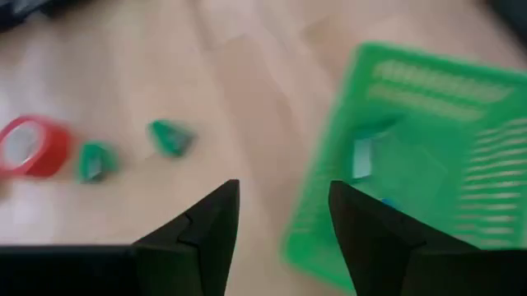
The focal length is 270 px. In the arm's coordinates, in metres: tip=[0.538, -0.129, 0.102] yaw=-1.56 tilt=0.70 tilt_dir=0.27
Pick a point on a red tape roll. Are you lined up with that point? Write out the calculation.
Red tape roll: at (35, 139)
Going straight down, the gripper lands at: (299, 206)
Error right in the image ≈ -0.253 m
Error up in the image ≈ 0.069 m
Image right, in the arm's axes = (cos(yaw), sin(yaw)) = (cos(-1.56), sin(-1.56)) = (0.011, -1.000)
Image up, in the arm's axes = (-sin(yaw), cos(yaw)) = (1.000, 0.011)
Move = error right · image right + error up · image up = -0.253 · (0.011, -1.000) + 0.069 · (1.000, 0.011) = (0.066, 0.254) m
Goal = tip + move = (0.538, -0.129) + (0.066, 0.254) = (0.604, 0.125) m
Length of the move = √(0.066² + 0.254²) = 0.262 m
Lined up (within 0.02 m)? 0.262 ≥ 0.02, so no
